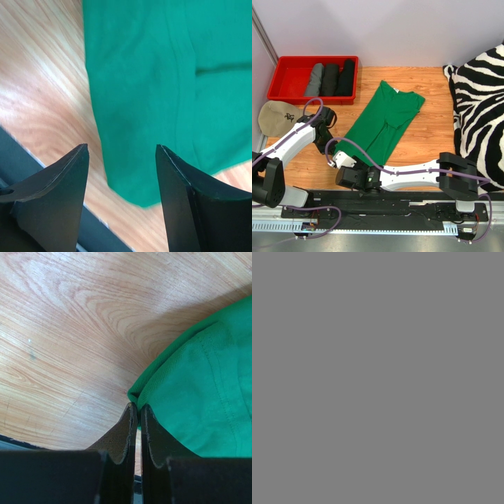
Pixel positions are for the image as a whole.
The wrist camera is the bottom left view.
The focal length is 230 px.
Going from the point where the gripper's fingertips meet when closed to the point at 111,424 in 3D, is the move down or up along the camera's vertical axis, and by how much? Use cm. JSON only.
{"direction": "down", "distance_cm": 2.6}

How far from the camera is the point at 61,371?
0.188 m

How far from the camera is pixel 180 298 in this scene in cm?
15.2

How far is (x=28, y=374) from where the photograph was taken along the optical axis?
7.48 inches

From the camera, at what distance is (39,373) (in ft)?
0.622

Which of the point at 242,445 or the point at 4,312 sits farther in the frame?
the point at 242,445

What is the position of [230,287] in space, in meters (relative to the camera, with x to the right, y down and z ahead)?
(0.070, -0.061, 0.147)

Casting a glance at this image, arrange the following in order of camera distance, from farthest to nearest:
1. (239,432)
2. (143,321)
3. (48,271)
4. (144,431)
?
(239,432), (143,321), (48,271), (144,431)

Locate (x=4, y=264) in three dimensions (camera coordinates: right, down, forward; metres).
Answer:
(-0.072, -0.068, 0.139)

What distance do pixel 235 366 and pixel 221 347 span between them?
0.024 m

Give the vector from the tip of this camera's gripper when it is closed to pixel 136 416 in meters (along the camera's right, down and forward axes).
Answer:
(-0.003, 0.000, -0.028)

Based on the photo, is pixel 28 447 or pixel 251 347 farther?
pixel 28 447

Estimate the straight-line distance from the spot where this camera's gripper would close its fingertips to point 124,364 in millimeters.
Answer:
49

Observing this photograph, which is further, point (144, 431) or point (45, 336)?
point (45, 336)

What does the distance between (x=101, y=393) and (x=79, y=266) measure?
0.104m

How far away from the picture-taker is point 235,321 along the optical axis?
157 mm

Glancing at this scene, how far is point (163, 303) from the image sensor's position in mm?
154

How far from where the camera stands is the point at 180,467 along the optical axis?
0.103 feet

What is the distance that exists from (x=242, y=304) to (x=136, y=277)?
0.245 ft

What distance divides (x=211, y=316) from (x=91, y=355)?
0.307 ft

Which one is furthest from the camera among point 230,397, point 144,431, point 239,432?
point 239,432

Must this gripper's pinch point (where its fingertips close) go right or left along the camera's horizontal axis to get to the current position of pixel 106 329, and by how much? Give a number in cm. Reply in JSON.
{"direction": "left", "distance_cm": 2.3}

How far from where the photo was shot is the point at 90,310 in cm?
15.7

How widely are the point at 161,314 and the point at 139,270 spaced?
3.2 cm

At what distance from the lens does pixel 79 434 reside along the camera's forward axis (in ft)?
0.781

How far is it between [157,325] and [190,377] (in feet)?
0.179

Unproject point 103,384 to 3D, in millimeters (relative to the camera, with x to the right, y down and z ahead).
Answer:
(-19, 5, 197)
